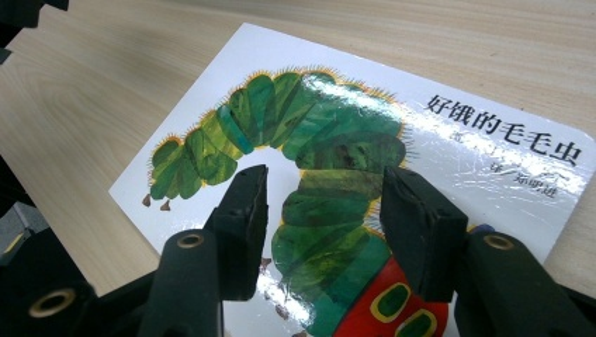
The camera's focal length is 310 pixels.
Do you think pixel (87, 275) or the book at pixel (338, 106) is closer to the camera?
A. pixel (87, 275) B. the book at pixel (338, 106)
B.
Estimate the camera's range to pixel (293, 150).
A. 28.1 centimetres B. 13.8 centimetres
B.
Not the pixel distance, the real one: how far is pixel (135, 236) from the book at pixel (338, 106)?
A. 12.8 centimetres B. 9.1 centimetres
A.
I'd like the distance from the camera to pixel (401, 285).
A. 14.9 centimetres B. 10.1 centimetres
B.
